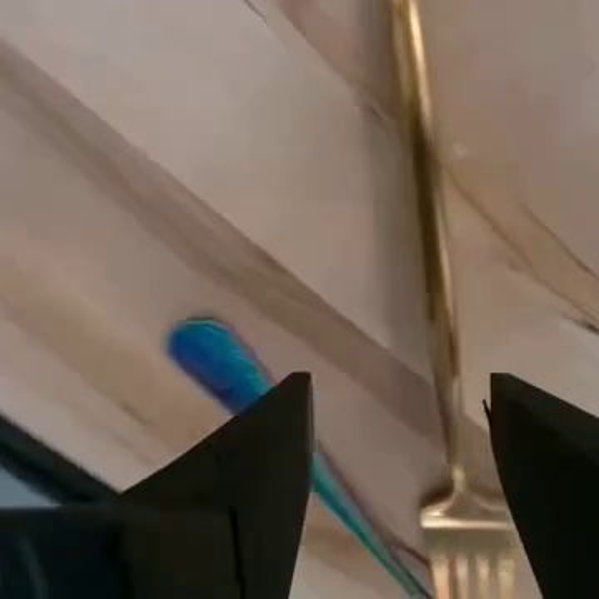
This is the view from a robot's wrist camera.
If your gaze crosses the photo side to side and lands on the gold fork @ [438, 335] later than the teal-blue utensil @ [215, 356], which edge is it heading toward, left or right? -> right
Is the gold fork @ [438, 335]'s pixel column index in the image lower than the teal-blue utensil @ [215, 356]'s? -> no
